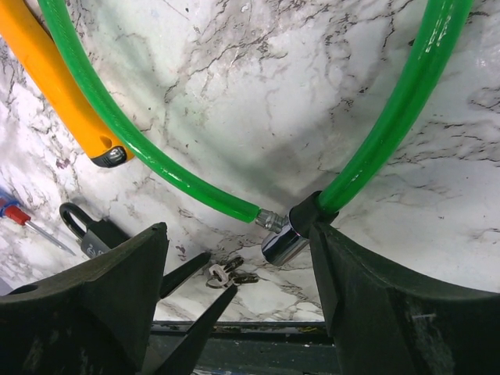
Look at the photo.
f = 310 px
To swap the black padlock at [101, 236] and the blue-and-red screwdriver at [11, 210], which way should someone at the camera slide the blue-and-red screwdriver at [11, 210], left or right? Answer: right
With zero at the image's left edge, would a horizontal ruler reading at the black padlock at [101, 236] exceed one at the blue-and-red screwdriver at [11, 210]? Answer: yes
